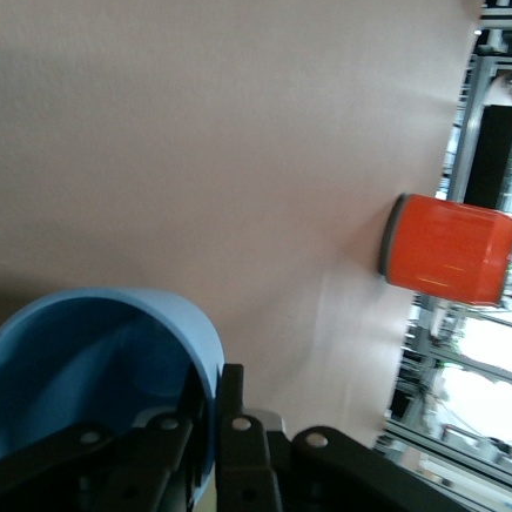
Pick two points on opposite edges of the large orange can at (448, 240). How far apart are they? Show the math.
Real span: about 16.4 cm
Edges: (435, 295), (458, 204)
Span in pixels = sqrt((458 - 435)^2 + (295 - 204)^2) = 94 px
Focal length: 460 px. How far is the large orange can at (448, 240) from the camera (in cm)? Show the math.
Depth = focal length * real span / span in pixels = 460 * 16.4 / 94 = 80.3 cm
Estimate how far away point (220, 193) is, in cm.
34.6
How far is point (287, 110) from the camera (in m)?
0.405
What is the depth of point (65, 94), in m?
0.216
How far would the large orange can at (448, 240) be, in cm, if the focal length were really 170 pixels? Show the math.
Depth = focal length * real span / span in pixels = 170 * 16.4 / 94 = 29.7 cm
